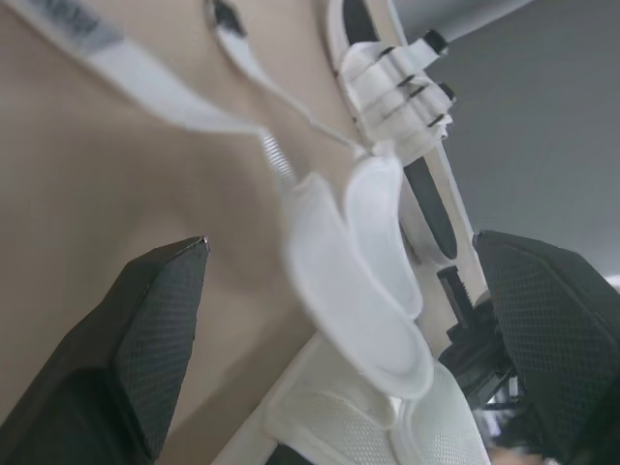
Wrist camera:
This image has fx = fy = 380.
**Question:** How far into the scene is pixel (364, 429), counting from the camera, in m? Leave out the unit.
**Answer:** 0.12

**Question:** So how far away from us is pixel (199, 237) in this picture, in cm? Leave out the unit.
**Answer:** 10

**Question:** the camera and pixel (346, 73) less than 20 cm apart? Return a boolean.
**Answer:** false

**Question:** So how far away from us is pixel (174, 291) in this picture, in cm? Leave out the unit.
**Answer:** 8

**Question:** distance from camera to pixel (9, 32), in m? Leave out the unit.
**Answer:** 0.10

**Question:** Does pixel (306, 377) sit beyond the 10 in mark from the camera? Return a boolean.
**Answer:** false

